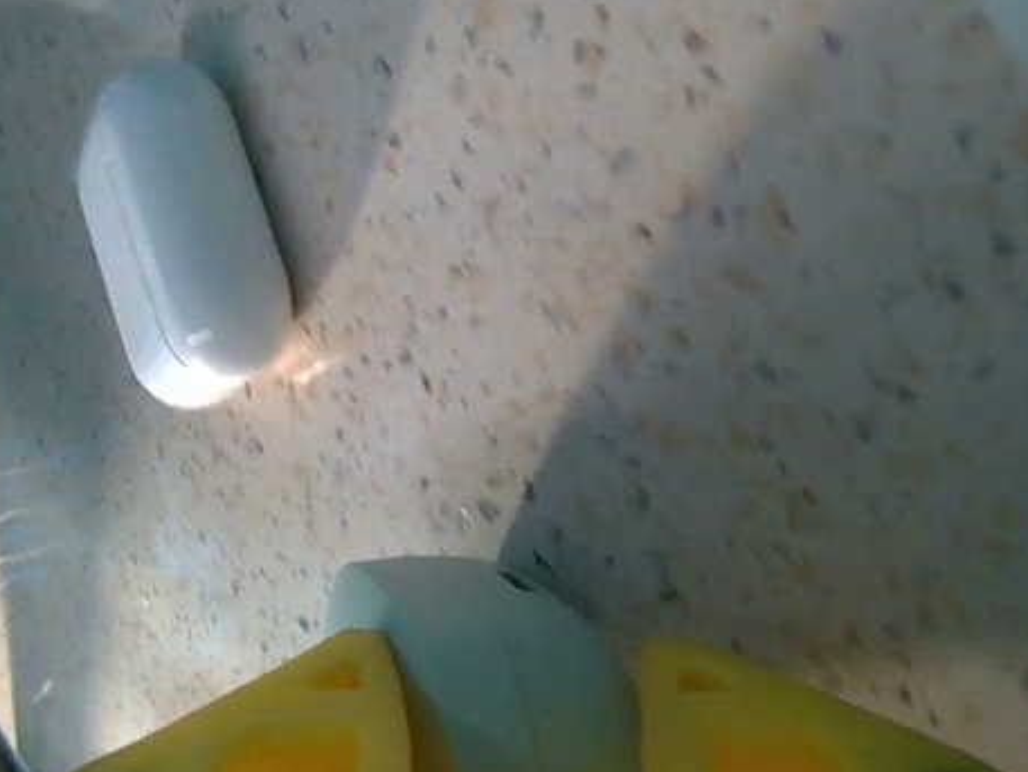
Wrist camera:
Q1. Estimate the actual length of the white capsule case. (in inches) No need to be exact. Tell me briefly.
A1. 2 inches end to end.

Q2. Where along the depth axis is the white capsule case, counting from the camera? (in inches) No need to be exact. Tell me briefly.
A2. Roughly 6 inches from the viewpoint.

